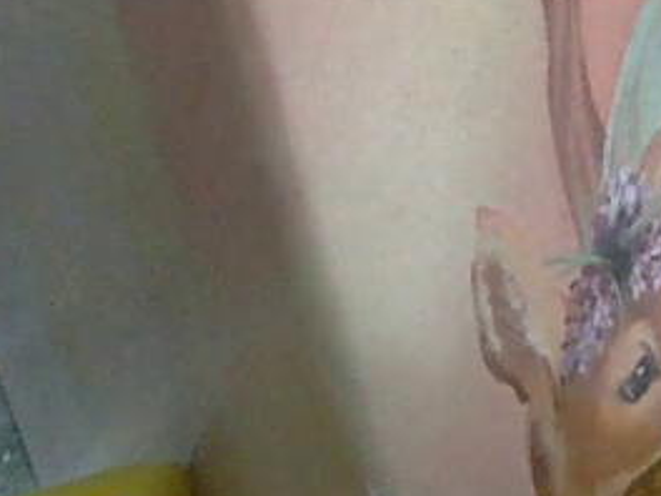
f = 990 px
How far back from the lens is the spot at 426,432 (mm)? 70
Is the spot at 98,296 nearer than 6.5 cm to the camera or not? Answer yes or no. no
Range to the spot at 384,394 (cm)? 6.7
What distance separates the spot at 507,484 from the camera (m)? 0.075
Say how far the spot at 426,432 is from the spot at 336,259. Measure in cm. 1.5
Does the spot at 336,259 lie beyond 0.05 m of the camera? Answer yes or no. yes
